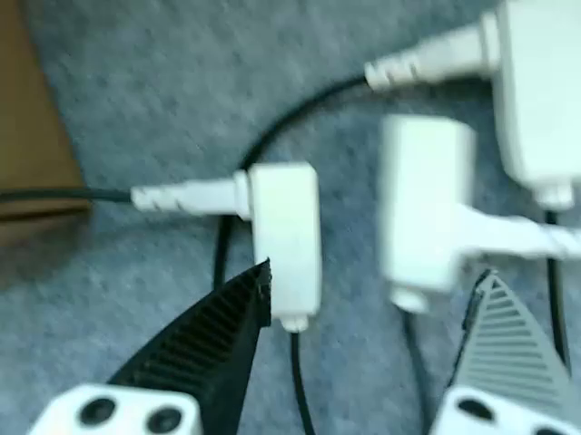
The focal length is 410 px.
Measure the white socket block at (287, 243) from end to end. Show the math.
Real span: about 5.7 cm
Edges: (282, 164), (294, 331)
Span in pixels = sqrt((294 - 282)^2 + (331 - 164)^2) = 167 px
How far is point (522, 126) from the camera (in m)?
0.111
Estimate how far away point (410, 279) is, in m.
0.119
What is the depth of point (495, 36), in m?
0.110
